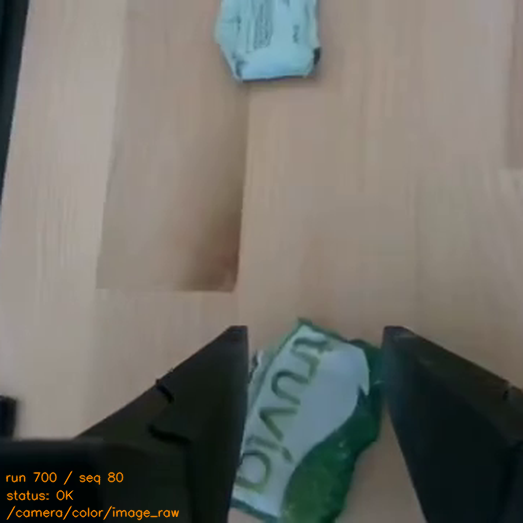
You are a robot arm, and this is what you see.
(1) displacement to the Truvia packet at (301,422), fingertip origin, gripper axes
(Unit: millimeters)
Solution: 3 mm left, 21 mm down, 2 mm back
